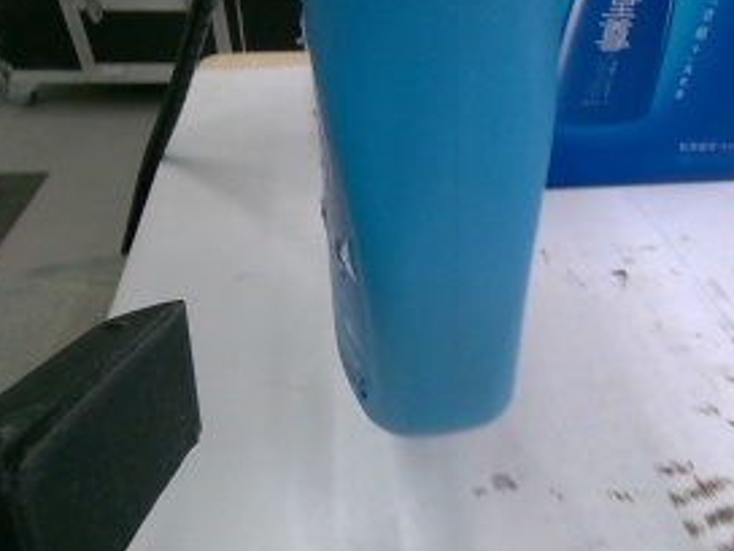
- What is the distance between pixel 411,228 and the bottle at pixel 427,193, measured point to point? (Unit: cm) Answer in JSON.
- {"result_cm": 0.7}
- What is the distance between pixel 724,482 and pixel 597,519, measured point to point? (Unit: cm) Answer in JSON.
- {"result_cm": 5.5}
- What is the distance between pixel 352,474 and pixel 619,163, measured point to point? (Unit: cm) Answer in JSON.
- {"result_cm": 25.5}
- What is the distance between pixel 230,93 and pixel 352,122, measured point to point? (Unit: cm) Answer in JSON.
- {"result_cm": 41.8}
- what depth is the bottle at pixel 427,193 at
(Unit: cm) Answer in JSON.
- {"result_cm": 9.5}
- From this vantage point, how far off is pixel 411,228? (Unit: cm) Answer in JSON.
- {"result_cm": 9.9}
- When you look at this photo, can you tell me which of the two, pixel 724,482 or pixel 230,93, is positioned farther away from the camera that took it? Answer in JSON.
- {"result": "pixel 230,93"}
- Compare the depth of pixel 352,474 and pixel 352,122. Which is farther? Answer in JSON.
- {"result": "pixel 352,474"}
